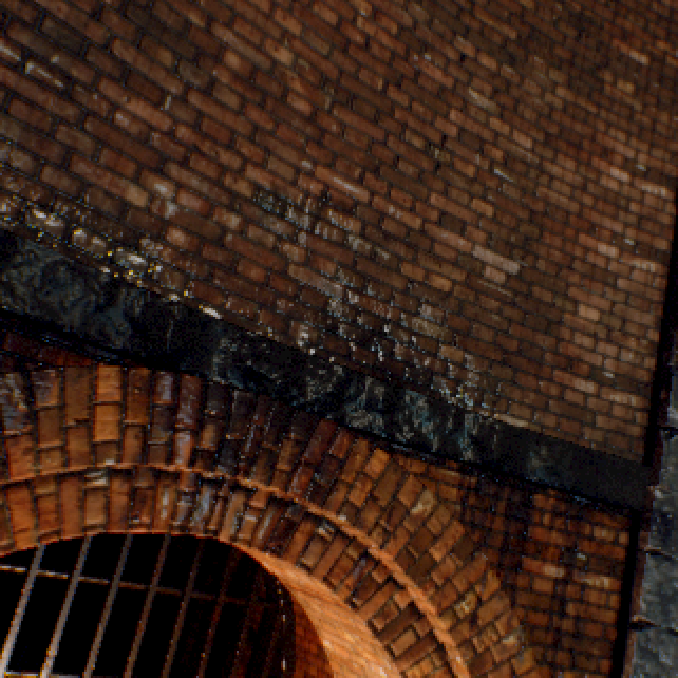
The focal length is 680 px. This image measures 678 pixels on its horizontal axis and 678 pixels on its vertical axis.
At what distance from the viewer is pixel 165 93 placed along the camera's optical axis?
309 cm

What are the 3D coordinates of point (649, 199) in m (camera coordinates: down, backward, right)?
(-0.93, -4.44, 2.09)

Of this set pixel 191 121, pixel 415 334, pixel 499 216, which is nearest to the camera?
pixel 191 121

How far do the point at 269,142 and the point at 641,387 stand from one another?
2.68 metres

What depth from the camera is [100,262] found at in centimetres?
286

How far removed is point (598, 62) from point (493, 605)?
11.7ft

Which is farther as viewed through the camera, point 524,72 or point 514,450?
point 524,72

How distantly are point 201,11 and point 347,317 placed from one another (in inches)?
61.5

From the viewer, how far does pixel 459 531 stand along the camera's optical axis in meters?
3.44

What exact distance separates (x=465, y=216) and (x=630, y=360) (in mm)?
1408

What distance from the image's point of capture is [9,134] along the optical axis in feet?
8.79

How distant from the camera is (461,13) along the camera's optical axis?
413 centimetres

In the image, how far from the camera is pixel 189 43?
125 inches

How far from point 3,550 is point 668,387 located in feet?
11.8

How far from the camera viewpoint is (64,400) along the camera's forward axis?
102 inches

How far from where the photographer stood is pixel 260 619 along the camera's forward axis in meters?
6.63

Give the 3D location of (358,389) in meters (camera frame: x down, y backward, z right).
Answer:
(0.26, -3.36, 0.11)

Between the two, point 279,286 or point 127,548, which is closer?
point 279,286

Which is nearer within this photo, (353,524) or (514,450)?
(353,524)

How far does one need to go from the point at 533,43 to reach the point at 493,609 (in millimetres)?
3456

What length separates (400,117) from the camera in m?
3.81

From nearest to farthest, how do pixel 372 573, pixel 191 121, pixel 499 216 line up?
pixel 191 121
pixel 372 573
pixel 499 216

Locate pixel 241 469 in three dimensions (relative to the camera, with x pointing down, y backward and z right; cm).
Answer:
(59, -300, -42)
